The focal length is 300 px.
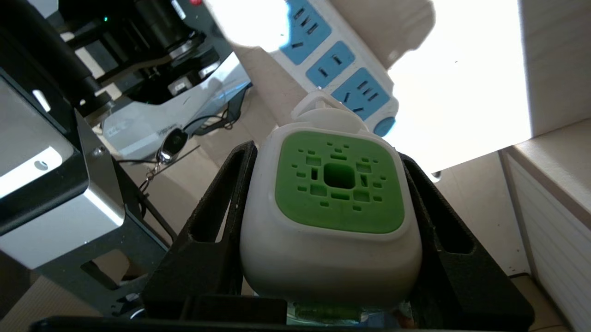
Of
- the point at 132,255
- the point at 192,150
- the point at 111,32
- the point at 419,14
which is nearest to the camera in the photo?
the point at 419,14

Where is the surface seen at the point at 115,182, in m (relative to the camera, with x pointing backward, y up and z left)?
(-0.345, -0.017, 0.213)

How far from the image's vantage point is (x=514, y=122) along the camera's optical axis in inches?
12.14

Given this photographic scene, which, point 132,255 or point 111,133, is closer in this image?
point 132,255

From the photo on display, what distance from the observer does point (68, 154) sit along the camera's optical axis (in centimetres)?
30.5

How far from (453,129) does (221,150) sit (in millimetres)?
865

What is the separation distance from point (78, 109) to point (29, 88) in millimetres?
85

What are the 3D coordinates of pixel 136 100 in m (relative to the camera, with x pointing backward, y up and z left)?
(-0.798, 0.180, 0.436)

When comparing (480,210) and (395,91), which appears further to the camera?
(480,210)

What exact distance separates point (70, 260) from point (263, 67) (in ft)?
1.077

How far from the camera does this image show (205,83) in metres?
0.767

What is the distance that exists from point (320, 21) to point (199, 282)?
0.826 ft

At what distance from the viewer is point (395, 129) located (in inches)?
12.24

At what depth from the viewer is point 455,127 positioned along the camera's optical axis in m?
0.313

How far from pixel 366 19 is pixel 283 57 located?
0.267 feet

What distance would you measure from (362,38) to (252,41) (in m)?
0.101

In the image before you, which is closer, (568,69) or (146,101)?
(568,69)

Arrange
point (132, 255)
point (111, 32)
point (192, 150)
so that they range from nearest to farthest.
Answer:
point (132, 255)
point (111, 32)
point (192, 150)

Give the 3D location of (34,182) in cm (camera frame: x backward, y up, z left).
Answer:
(-31.3, -1.6, 28.0)

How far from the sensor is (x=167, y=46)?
0.750 m

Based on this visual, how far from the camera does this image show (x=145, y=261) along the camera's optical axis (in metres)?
0.377

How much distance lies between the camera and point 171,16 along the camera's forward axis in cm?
72.3

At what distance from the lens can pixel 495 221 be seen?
139.7 cm
